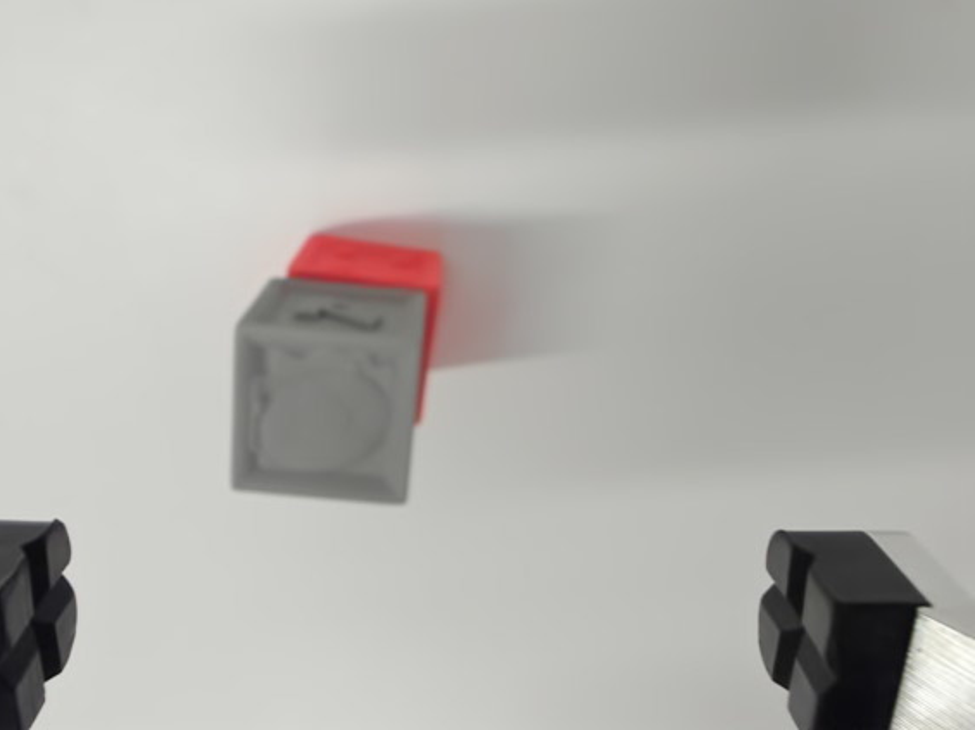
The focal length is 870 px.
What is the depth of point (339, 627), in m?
0.411
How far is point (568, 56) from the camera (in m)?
0.331
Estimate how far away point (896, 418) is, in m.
0.373
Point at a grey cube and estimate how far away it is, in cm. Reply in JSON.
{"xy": [328, 354], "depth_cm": 25.8}
